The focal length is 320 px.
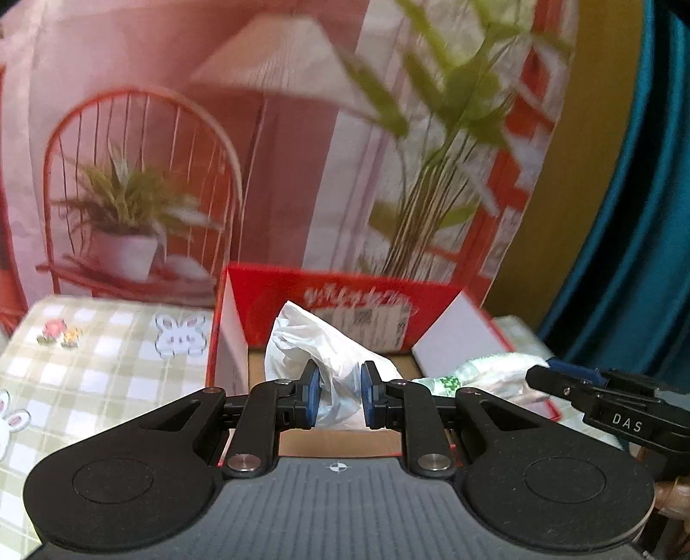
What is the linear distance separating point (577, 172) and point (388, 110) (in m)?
0.44

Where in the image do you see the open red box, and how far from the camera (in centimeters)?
(328, 293), 37.2 centimeters

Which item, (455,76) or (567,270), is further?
(567,270)

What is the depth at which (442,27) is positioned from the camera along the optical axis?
0.34 metres

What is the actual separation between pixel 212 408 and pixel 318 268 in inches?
19.16

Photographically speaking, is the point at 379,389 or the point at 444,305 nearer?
the point at 379,389

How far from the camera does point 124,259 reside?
487 mm

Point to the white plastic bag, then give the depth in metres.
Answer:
(320, 353), 0.142 metres

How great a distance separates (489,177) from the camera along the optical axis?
0.49 meters

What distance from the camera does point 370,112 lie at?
42.1 centimetres

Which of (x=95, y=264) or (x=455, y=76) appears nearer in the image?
(x=455, y=76)

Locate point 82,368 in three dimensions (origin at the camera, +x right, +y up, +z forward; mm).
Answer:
(-312, -94, 294)

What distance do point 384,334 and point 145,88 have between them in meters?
0.50

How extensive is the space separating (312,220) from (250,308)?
0.21 meters

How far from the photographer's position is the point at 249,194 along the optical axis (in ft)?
1.54

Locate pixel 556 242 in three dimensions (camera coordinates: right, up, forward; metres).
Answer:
(0.498, 0.110, 0.603)

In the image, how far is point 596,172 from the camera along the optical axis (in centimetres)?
51.0

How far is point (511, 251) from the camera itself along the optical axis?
0.59 meters

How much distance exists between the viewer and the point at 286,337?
0.15 meters
